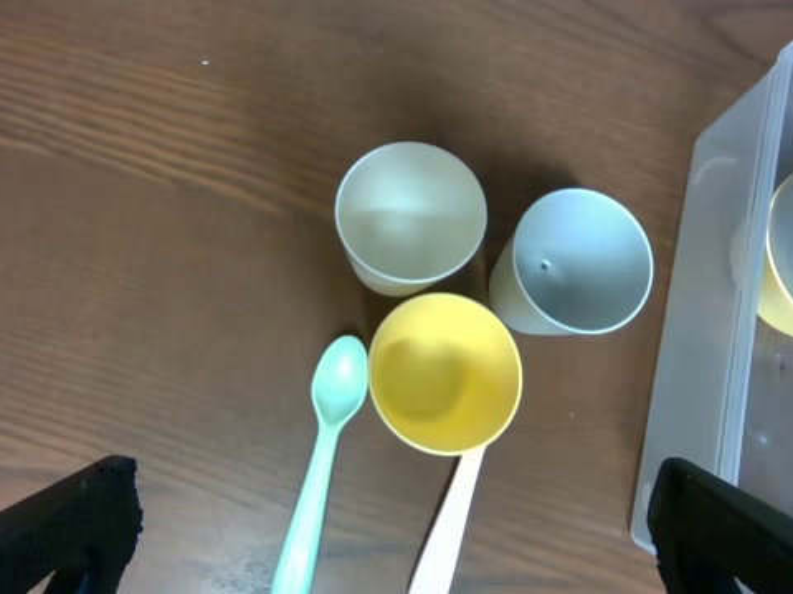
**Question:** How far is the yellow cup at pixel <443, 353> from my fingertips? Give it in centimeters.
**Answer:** 24.3 centimetres.

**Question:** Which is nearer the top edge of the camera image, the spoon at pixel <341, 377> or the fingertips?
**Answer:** The spoon at pixel <341, 377>.

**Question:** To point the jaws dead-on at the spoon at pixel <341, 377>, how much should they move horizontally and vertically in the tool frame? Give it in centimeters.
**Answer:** 2.7 centimetres left; 11.5 centimetres down.

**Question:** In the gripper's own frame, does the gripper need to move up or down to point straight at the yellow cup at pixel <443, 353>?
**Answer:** Down.

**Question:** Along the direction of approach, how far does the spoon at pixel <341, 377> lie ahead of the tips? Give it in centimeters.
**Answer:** 20.2 centimetres.

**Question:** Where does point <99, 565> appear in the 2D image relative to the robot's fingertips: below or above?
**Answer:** Below.

